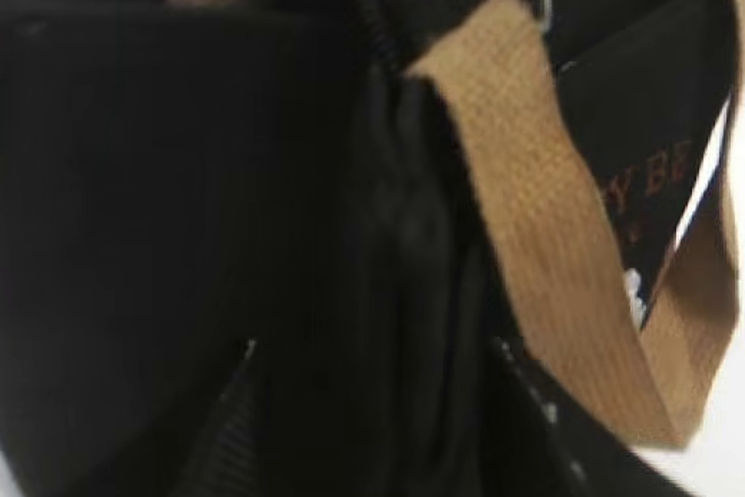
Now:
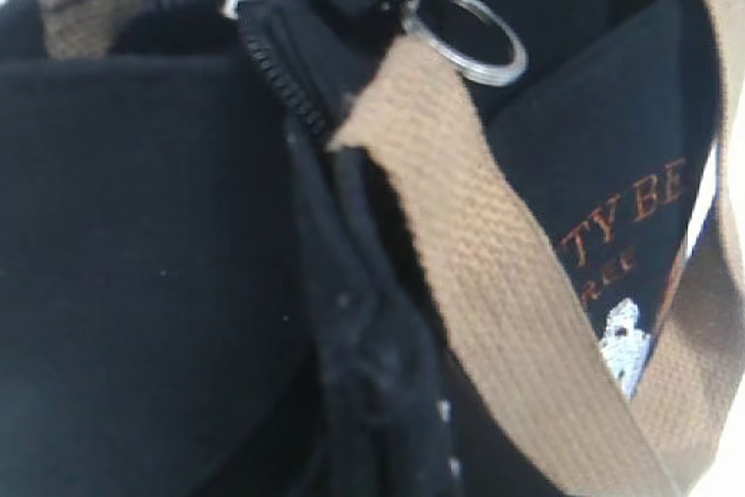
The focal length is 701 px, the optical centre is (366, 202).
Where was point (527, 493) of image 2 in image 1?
on the gripper
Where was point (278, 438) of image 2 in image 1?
on the gripper
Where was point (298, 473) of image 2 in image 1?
on the gripper
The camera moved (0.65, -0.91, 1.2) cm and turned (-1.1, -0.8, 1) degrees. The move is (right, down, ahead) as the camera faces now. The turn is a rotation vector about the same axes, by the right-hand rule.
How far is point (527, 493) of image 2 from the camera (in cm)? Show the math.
In image 1: it moves with the camera, so can't triangulate
Estimated depth ≈ 7.4 cm
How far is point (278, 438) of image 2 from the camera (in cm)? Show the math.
In image 1: it moves with the camera, so can't triangulate
Estimated depth ≈ 8.4 cm
